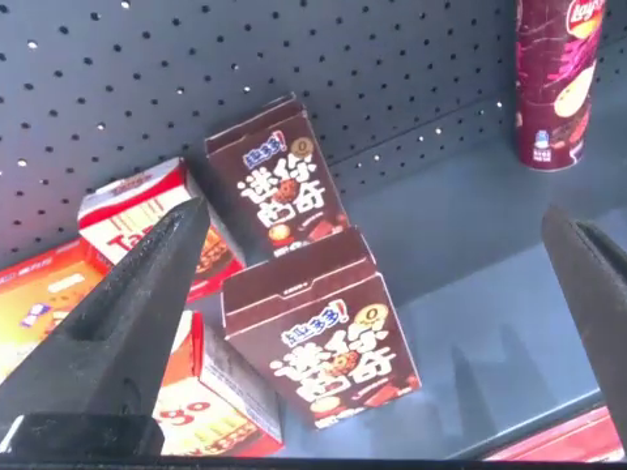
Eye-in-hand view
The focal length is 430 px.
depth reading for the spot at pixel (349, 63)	0.402 m.
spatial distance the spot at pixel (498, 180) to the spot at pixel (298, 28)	0.253 m.
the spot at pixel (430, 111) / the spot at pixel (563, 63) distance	0.135 m.
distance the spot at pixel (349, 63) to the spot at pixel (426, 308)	0.235 m.
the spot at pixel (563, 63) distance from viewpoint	0.349 m.
